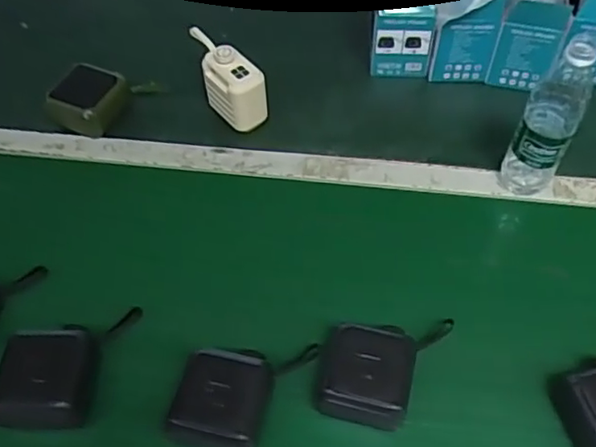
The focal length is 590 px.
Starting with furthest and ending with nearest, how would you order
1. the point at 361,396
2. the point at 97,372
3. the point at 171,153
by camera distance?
the point at 171,153, the point at 97,372, the point at 361,396

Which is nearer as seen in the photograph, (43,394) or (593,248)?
(43,394)

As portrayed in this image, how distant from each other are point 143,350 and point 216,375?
5.30 inches

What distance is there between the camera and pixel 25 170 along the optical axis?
814mm

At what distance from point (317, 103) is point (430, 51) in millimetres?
179

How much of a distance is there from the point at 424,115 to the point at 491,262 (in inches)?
9.53

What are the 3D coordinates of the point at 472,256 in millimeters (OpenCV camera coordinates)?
(260, 50, 875)

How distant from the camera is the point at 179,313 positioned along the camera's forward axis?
28.40 inches

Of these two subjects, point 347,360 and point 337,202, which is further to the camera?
point 337,202

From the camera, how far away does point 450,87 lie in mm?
896

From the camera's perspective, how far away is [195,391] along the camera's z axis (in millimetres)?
583

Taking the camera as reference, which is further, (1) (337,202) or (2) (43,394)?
(1) (337,202)

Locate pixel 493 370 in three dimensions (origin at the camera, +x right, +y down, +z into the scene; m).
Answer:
(0.287, 0.215, 0.859)

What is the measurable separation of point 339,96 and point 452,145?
182mm

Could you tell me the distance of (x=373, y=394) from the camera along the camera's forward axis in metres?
0.58

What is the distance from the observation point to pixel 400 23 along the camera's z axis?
819 mm

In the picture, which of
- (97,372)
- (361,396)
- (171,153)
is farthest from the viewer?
(171,153)

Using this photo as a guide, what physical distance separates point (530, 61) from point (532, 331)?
39.0 cm

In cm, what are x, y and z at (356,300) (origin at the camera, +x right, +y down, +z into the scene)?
(8.7, 11.3, 86.8)

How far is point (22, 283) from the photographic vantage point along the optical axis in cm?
69.2

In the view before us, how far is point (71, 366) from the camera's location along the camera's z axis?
606 millimetres

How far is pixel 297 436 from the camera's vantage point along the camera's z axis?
63.5 centimetres

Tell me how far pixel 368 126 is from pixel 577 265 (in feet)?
1.20
